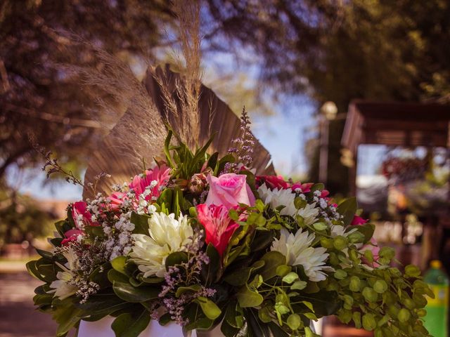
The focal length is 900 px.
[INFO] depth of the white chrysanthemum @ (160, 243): 1.2 m
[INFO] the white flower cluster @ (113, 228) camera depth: 1.3 m
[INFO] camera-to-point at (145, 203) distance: 1.2 m
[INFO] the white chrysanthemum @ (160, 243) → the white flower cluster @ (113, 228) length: 0.1 m
